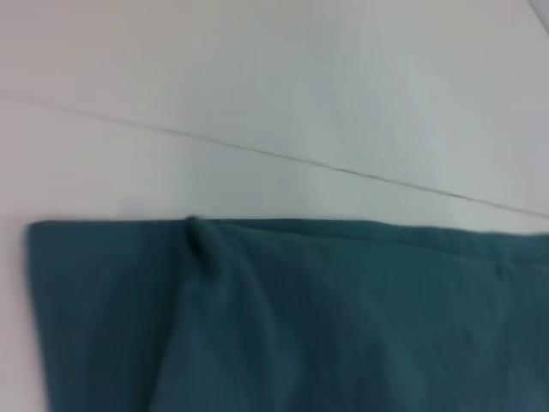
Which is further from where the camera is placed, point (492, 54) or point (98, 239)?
point (492, 54)

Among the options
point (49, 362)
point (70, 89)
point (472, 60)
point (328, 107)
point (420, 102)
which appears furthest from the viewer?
point (472, 60)

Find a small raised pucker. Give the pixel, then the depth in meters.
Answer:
(199, 236), 0.323 meters

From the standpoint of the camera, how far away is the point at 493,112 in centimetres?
65.3

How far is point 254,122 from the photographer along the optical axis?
0.415 meters

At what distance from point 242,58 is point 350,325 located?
0.242 metres

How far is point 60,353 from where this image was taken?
252 millimetres

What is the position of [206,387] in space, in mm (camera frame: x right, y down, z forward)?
(-32, 92, 272)

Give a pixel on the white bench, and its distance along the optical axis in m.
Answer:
[257,95], 0.434 m

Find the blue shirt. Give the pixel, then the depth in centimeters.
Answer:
(325, 327), 34.0 centimeters

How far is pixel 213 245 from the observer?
32.2 centimetres

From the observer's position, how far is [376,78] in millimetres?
548

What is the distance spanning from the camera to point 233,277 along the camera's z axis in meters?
0.322

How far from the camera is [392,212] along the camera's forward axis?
44.4cm

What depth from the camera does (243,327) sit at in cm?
30.6

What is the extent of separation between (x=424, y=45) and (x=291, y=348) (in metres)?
0.475

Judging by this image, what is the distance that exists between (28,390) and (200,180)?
0.166 meters

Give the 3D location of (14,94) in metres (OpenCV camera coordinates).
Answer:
(-0.153, -0.069, 0.317)

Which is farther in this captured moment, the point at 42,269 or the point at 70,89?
the point at 70,89

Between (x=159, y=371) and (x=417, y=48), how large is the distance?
0.516m
